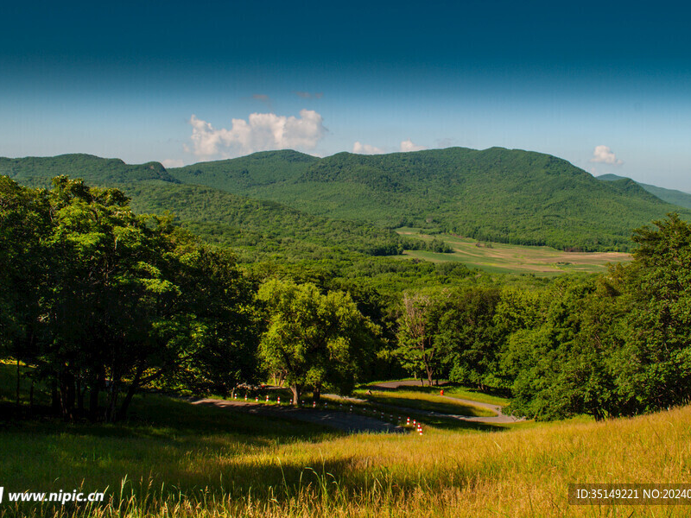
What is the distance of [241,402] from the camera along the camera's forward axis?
32.6 metres

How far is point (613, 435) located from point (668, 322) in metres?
17.8

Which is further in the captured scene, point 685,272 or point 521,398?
point 521,398

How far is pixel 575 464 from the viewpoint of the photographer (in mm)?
5014

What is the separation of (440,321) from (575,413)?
30.0 meters

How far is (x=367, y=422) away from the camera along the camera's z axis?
2774 centimetres

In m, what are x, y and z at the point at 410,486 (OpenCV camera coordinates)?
(0.73, 2.51, 4.66)

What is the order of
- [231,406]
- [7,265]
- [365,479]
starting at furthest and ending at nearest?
[231,406]
[7,265]
[365,479]

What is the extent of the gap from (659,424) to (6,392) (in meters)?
25.3

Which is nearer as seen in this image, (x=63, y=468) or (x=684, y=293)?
(x=63, y=468)

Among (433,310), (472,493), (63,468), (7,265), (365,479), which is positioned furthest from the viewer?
(433,310)

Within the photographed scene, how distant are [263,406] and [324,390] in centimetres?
717

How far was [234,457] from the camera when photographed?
8.18 meters

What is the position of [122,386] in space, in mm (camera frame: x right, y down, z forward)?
(-10273, 5893, 20109)

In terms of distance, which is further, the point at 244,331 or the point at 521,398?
the point at 521,398

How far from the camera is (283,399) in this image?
37.4 m

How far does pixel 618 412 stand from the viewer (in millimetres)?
27353

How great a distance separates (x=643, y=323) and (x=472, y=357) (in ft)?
112

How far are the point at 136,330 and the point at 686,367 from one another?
23.5m

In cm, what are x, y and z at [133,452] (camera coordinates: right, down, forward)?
(-447, 410, 920)

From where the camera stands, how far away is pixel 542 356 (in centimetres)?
3278

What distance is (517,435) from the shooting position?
8969 millimetres

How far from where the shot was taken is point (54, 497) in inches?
192
